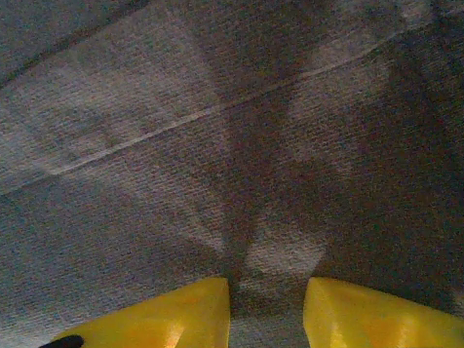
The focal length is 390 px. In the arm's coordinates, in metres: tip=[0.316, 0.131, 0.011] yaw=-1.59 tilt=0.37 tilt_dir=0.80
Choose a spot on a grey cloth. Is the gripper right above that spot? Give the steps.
Grey cloth: pixel (343, 105)
Where the gripper would land: (273, 294)
Gap right in the picture: about 0.016 m
Gap up in the picture: about 0.046 m
Picture right, in the arm's axes = (cos(yaw), sin(yaw)) = (cos(-1.59), sin(-1.59)) = (-0.019, -1.000)
Picture up, in the arm's axes = (-sin(yaw), cos(yaw)) = (1.000, -0.019)
Move = gap right * picture right + gap up * picture up = 0.016 * (-0.019, -1.000) + 0.046 * (1.000, -0.019) = (0.046, -0.017) m
Goal = tip + move = (0.316, 0.131) + (0.046, -0.017) = (0.362, 0.114) m
Length of the move = sqrt(0.046^2 + (-0.017)^2) = 0.049 m
Lined up (within 0.02 m)? 0.049 >= 0.02, so no
